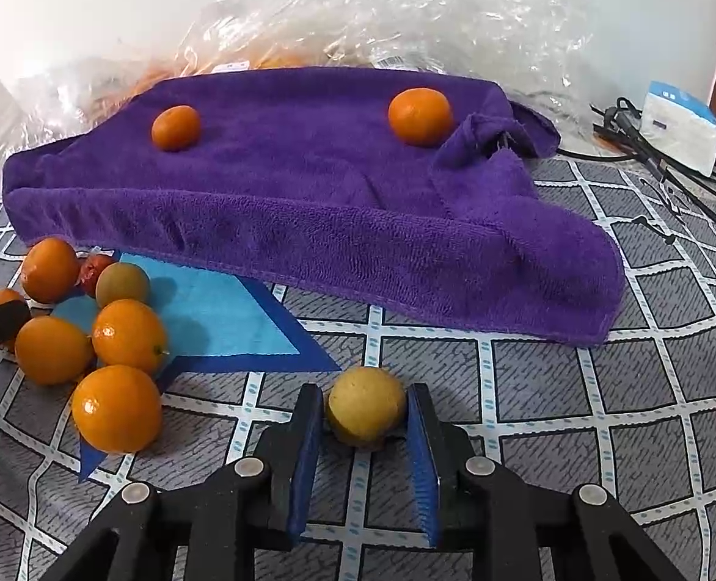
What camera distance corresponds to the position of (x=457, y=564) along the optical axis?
0.084 m

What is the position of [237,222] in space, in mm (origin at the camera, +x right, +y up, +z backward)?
(-49, 28, -147)

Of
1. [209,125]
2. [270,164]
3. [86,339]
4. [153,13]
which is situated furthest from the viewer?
[153,13]

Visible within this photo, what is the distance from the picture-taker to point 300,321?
14.8 centimetres

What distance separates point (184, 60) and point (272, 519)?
1.514 feet

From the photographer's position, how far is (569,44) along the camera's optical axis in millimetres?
274

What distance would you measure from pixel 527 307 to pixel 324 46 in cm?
35.0

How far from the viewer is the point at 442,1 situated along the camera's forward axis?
0.931ft

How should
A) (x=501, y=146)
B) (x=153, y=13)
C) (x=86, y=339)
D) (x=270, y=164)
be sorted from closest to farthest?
(x=86, y=339)
(x=501, y=146)
(x=270, y=164)
(x=153, y=13)

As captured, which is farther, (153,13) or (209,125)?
(153,13)

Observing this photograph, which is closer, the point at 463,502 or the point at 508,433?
the point at 463,502

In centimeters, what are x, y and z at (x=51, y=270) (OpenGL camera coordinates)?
(-16.4, 1.2, -15.2)

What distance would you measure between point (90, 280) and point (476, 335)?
0.180 metres

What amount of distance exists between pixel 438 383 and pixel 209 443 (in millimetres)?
82

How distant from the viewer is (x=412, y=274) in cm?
13.7

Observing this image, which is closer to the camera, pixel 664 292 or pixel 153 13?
pixel 664 292

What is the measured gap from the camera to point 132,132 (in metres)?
0.266

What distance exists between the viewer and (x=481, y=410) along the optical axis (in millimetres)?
118

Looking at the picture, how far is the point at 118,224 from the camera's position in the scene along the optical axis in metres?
0.169

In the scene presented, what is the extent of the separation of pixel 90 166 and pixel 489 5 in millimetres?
383

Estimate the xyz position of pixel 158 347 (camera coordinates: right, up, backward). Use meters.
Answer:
(-0.075, -0.021, -0.126)

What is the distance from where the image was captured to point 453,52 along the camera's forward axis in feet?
0.971

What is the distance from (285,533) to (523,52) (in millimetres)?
411
